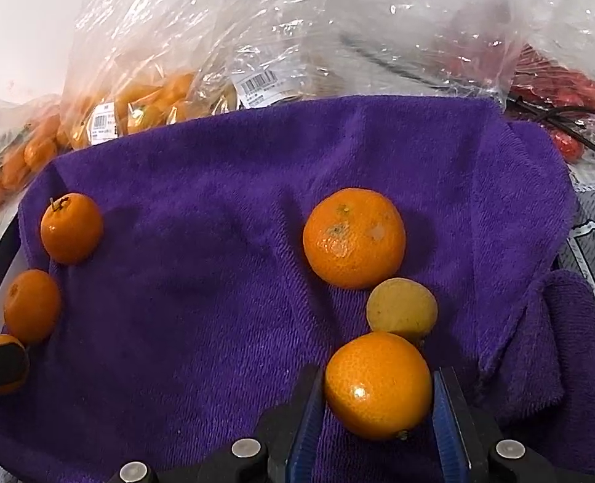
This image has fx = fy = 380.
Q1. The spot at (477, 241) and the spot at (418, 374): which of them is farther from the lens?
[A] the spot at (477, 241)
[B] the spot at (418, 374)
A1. A

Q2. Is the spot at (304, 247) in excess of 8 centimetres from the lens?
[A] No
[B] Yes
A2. B

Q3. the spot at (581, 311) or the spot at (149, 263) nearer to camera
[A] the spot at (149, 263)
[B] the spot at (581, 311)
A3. B

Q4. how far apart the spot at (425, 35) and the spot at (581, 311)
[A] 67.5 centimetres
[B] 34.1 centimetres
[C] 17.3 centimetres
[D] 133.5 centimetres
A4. C

